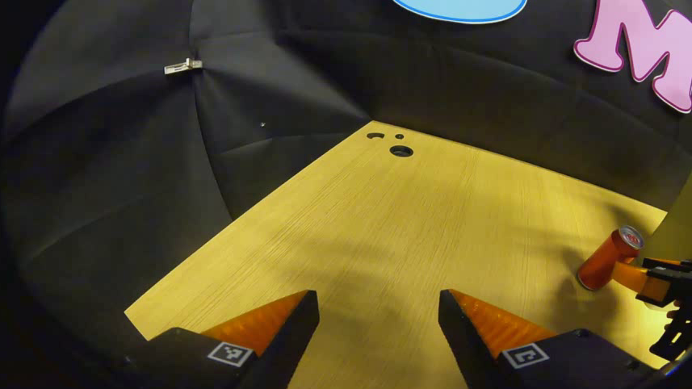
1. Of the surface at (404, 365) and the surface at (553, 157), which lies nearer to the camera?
The surface at (404, 365).
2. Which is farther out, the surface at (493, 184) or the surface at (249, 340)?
The surface at (493, 184).
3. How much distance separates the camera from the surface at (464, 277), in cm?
31.3 centimeters.
